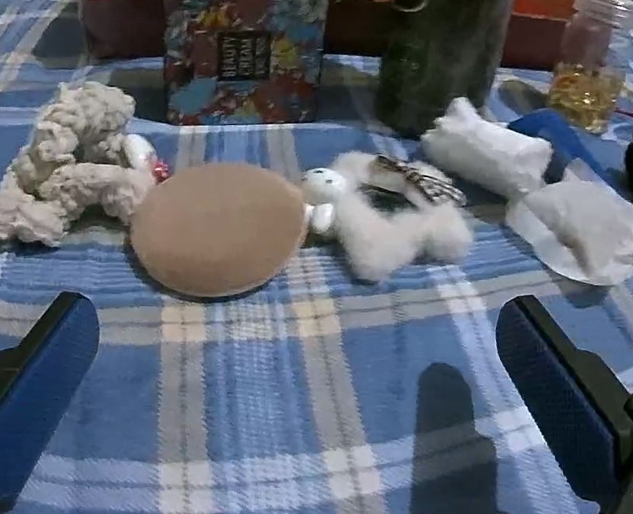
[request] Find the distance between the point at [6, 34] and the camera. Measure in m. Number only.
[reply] 0.249
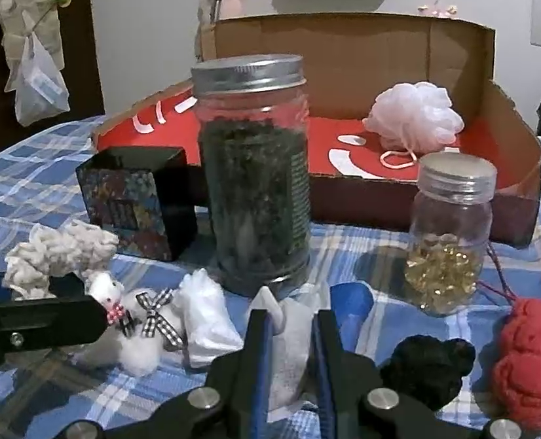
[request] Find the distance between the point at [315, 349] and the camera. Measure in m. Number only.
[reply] 0.111
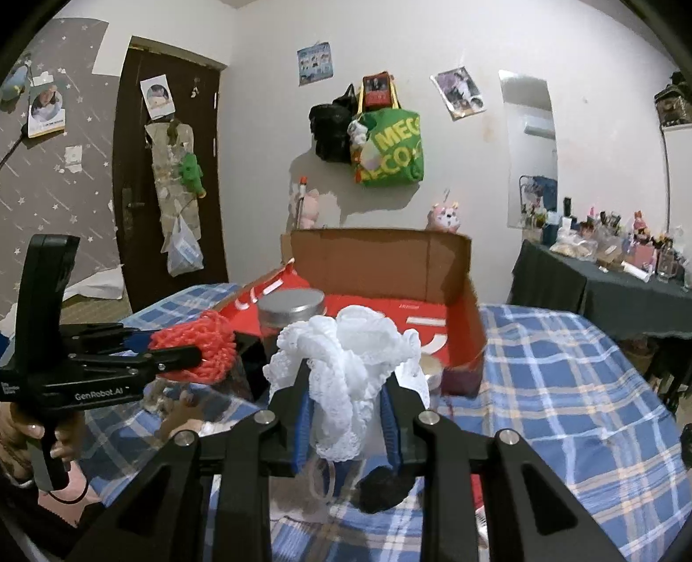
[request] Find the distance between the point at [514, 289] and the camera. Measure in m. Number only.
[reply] 1.215
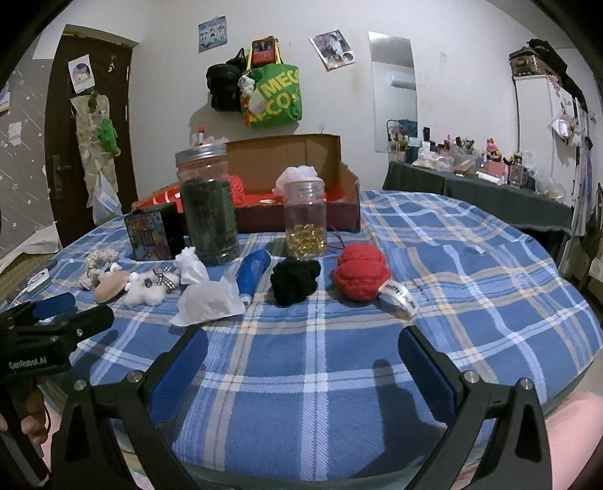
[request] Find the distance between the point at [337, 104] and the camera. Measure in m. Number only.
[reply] 1.125
